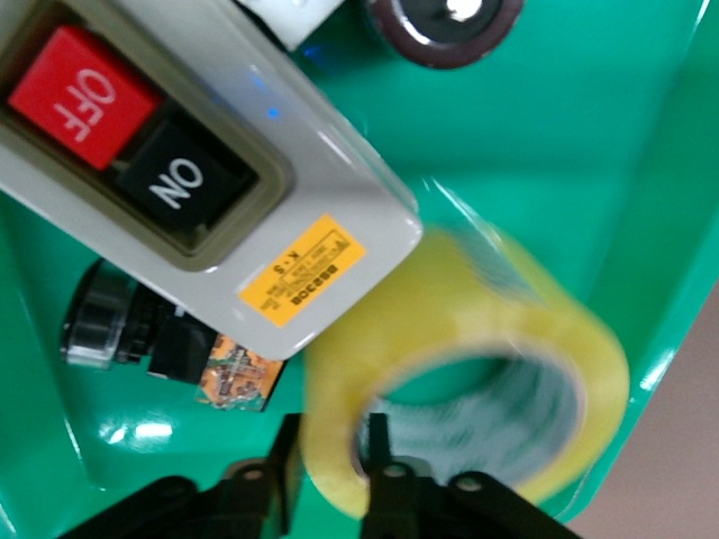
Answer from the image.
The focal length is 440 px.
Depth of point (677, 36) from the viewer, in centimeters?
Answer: 13.4 centimeters
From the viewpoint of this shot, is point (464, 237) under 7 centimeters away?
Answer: no
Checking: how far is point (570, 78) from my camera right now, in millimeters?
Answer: 136 millimeters
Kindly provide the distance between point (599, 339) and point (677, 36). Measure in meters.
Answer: 0.097 meters
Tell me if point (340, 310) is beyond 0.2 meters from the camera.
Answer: no
